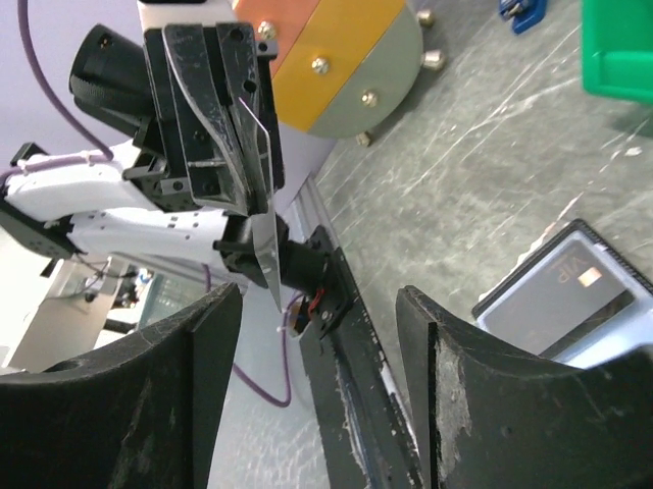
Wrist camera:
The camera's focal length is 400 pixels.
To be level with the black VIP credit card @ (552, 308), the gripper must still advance 1.9 inches.
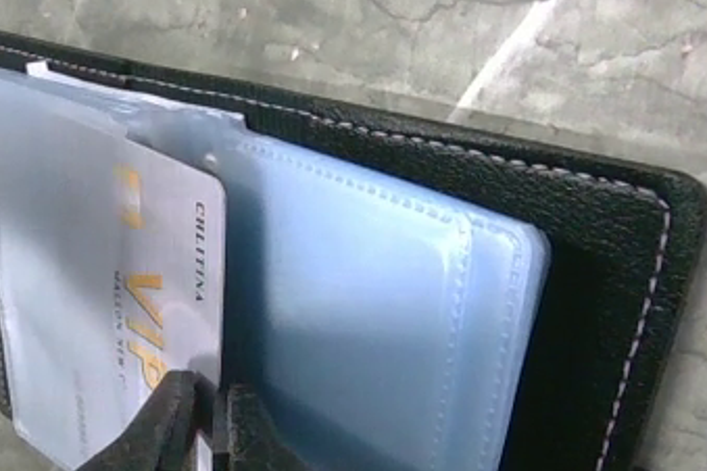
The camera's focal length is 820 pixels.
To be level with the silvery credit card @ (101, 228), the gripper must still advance 1.1 inches.
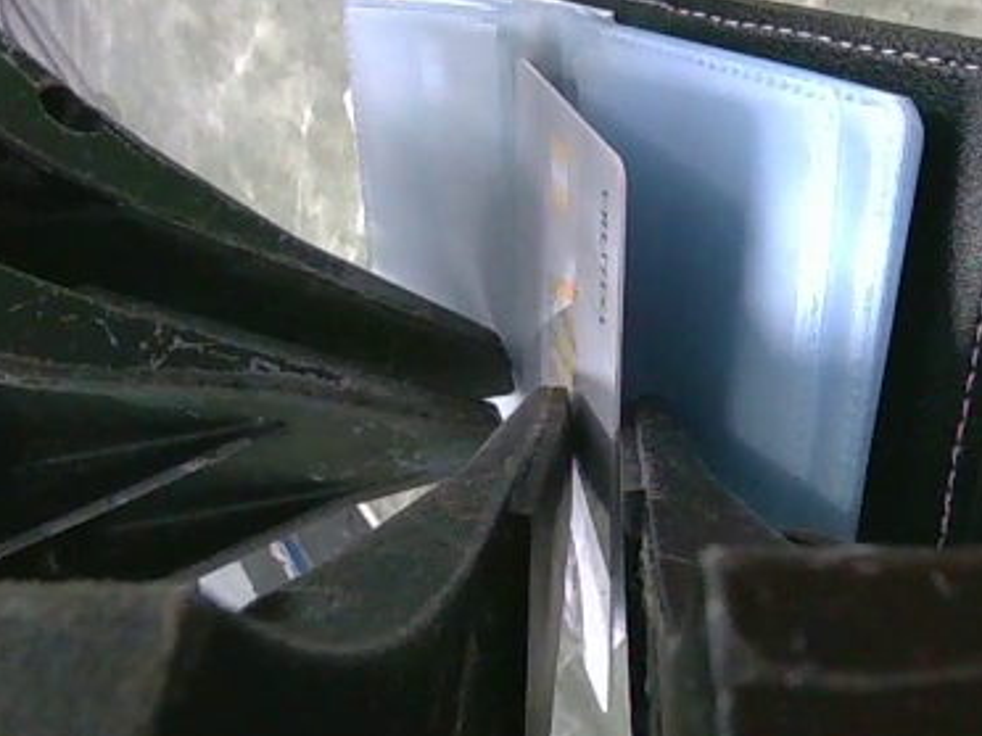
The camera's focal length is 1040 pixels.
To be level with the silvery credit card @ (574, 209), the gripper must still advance 0.7 inches.
